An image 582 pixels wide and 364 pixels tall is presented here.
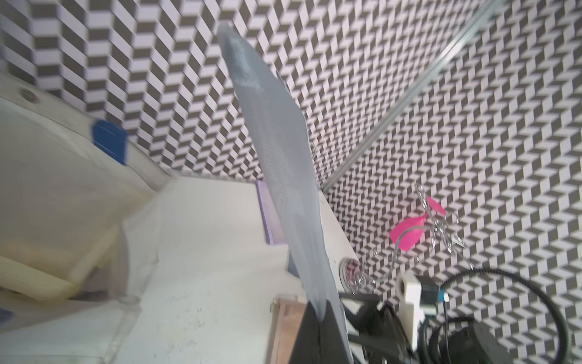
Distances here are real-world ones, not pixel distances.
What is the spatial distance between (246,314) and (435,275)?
0.60 metres

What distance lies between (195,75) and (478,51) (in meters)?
0.78

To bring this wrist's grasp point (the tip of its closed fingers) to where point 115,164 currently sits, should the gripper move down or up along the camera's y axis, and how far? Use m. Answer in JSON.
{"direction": "up", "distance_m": 0.076}

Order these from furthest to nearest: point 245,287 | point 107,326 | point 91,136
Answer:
point 245,287
point 107,326
point 91,136

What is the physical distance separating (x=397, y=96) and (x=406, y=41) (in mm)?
189

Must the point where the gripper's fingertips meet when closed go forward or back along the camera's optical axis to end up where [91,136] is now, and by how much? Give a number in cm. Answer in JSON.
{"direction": "forward", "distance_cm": 12.8}

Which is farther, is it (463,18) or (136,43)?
(463,18)

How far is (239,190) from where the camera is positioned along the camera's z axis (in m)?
0.65

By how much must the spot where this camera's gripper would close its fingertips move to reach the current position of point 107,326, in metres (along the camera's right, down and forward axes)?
(-0.288, 0.142, 0.207)

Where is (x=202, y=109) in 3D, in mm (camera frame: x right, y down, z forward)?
(-227, -170, 470)

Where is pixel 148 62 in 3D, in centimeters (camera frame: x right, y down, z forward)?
(-27.2, -21.2, 36.5)

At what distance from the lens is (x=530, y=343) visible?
0.52m

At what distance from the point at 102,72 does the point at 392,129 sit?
31.59 inches

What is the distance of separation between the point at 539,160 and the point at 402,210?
1.167ft

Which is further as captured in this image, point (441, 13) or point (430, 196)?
point (430, 196)

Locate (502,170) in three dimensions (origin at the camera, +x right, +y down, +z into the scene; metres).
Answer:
(0.557, -0.048, 0.560)

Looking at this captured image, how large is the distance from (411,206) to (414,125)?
266mm

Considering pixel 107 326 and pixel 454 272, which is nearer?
pixel 107 326

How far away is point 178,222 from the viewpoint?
470 mm

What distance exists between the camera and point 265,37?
40.7 cm

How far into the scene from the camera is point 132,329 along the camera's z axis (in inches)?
12.57

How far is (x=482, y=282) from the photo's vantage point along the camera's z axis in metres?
0.58

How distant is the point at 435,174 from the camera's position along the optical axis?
669mm

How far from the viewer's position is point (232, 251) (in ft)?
1.66

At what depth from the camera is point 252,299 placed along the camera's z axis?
463mm

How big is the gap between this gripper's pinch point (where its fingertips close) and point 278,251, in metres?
0.52

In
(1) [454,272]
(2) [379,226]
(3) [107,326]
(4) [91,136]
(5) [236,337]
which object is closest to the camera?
(4) [91,136]
